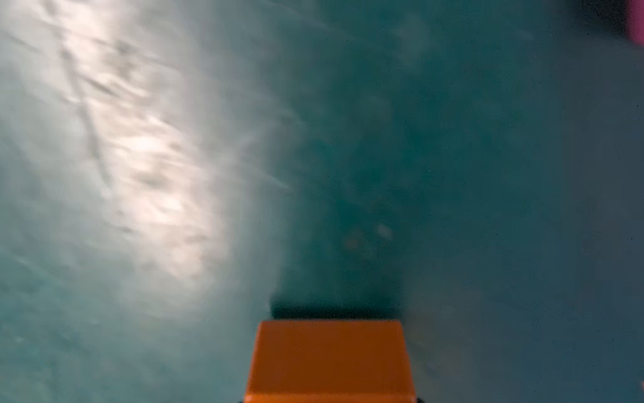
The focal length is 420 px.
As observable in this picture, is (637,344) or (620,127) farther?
(637,344)

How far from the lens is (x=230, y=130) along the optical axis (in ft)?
0.258

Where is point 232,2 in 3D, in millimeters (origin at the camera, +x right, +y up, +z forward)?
(-15, 31, 70)

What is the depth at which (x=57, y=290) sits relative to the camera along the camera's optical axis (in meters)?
0.092

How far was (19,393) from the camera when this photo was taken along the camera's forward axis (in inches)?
4.13

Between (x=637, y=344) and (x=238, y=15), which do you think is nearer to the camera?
(x=238, y=15)

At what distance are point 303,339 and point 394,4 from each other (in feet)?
0.203

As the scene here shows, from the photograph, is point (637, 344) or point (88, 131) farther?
point (637, 344)

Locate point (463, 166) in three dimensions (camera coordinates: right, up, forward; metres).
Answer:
(0.027, 0.006, 0.082)

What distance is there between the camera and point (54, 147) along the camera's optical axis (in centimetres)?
7.9

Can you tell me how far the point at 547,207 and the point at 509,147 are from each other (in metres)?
0.016

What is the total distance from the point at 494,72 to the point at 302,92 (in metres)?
0.034

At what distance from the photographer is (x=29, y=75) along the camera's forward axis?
7.4 cm

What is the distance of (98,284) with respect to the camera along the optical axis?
0.092 meters

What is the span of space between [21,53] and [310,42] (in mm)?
50

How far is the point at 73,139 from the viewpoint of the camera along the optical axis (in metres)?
0.079

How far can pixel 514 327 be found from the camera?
3.85 inches

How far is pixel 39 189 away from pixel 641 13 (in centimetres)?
11.1

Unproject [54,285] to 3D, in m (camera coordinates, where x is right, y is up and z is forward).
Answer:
(-0.059, -0.017, 0.092)

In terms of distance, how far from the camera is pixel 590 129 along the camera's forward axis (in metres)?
0.079

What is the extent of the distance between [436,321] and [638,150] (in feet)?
0.167
